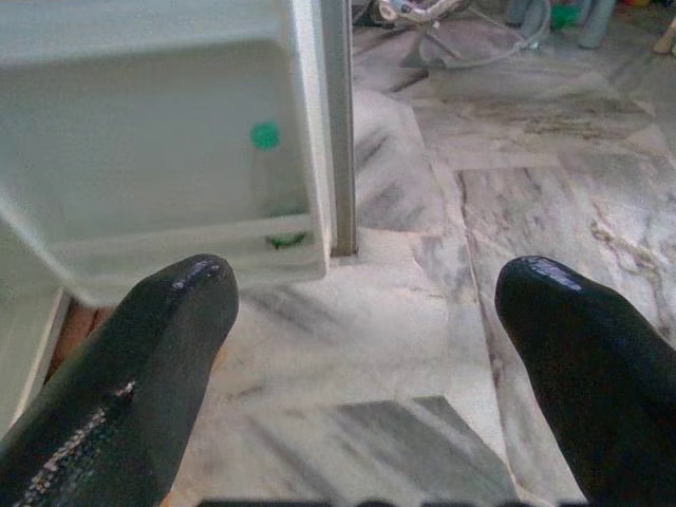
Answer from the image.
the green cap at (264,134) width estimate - 3 cm.
